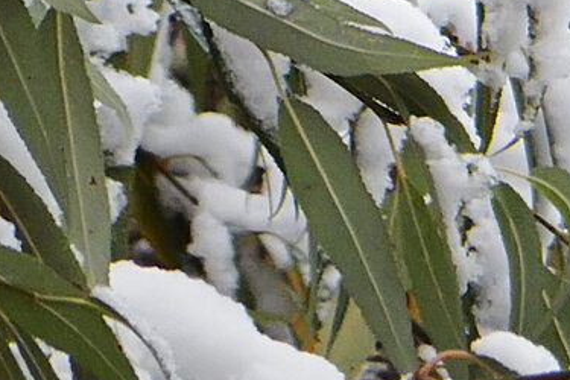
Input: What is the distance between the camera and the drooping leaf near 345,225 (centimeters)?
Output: around 76.5 centimeters
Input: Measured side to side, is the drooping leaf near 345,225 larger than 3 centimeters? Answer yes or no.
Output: no
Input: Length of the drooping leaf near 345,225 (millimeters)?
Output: around 83 millimeters
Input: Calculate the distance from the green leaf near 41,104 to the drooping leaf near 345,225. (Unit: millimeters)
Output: around 95 millimeters
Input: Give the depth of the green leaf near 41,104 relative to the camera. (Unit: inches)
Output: around 29.0 inches
